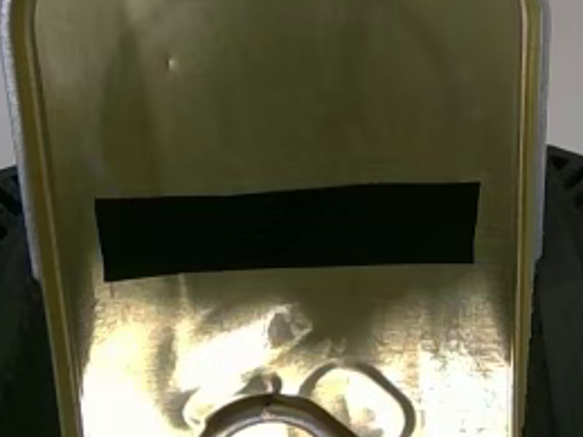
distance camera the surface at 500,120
9.1 cm
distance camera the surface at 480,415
9.9 cm
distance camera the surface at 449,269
9.5 cm
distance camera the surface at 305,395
9.9 cm
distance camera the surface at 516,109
9.1 cm
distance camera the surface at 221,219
9.4 cm
